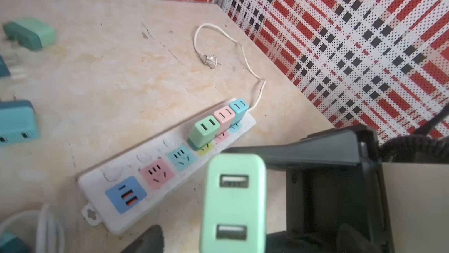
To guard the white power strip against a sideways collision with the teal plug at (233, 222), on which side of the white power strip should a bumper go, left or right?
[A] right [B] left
[A]
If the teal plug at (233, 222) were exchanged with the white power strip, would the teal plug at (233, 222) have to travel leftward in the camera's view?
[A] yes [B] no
[A]
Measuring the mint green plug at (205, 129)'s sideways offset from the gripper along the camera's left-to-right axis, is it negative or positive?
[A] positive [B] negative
[B]
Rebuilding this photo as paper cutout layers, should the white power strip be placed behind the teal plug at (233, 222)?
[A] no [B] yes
[B]
